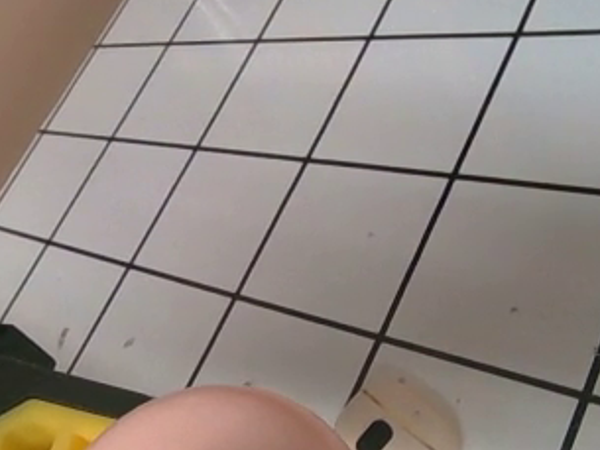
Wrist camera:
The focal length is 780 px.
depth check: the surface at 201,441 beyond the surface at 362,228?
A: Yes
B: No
B
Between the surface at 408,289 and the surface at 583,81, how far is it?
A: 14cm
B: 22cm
A
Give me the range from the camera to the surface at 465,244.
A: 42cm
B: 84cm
A
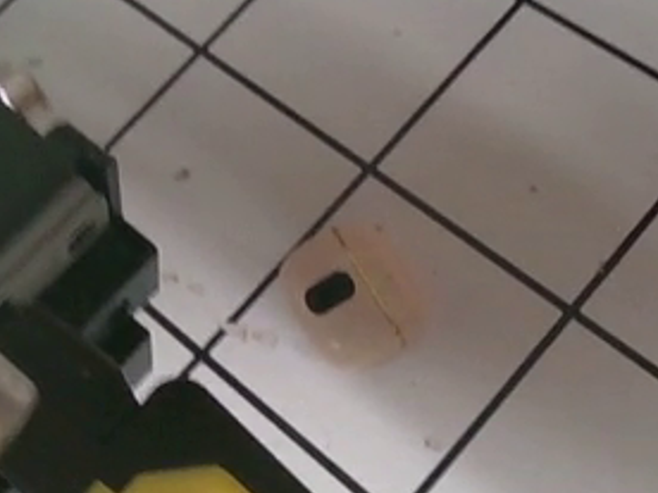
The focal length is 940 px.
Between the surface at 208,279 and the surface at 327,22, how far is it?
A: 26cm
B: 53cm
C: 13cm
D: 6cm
C
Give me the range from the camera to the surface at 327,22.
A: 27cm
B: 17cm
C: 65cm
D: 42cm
D
